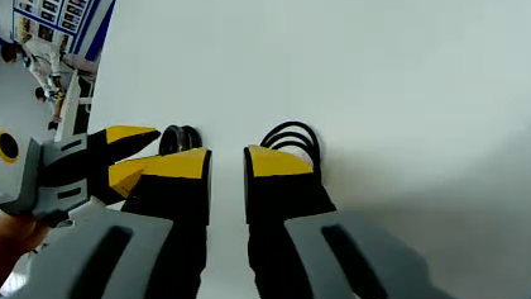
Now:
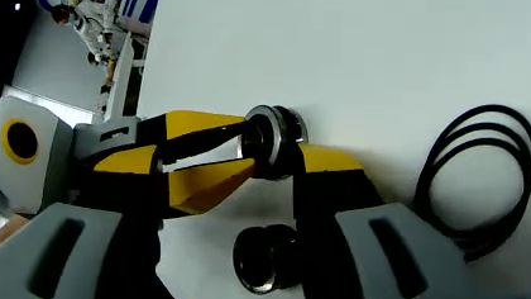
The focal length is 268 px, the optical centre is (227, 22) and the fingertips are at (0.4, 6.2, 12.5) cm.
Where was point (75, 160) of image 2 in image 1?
[43, 166]
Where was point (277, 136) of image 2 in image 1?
[179, 145]
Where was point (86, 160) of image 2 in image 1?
[51, 166]
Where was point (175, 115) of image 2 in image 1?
[112, 129]
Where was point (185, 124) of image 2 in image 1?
[119, 135]
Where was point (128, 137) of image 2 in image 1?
[81, 146]
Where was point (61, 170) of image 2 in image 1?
[34, 171]
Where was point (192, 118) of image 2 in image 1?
[124, 131]
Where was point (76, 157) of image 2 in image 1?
[44, 164]
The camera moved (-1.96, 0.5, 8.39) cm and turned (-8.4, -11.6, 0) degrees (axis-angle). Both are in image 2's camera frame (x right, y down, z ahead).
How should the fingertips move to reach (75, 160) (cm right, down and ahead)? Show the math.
In image 1: (43, 166)
Lens distortion: too large to triangulate
Estimated depth ≈ 14.7 cm
Right of the camera ≈ -10.7 cm
Down from the camera ≈ 9.6 cm
Offset = (right, down, depth) - fingertips = (-10.7, 9.6, 14.7) - (0.4, 6.2, 12.5) = (-11.1, 3.4, 2.2) cm
Between the fingers? no
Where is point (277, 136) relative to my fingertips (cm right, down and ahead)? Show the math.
In image 1: (179, 145)
Lens distortion: too large to triangulate
Estimated depth ≈ 12.2 cm
Right of the camera ≈ 2.4 cm
Down from the camera ≈ 5.6 cm
Offset = (right, down, depth) - fingertips = (2.4, 5.6, 12.2) - (0.4, 6.2, 12.5) = (2.0, -0.6, -0.3) cm
Between the fingers? maybe
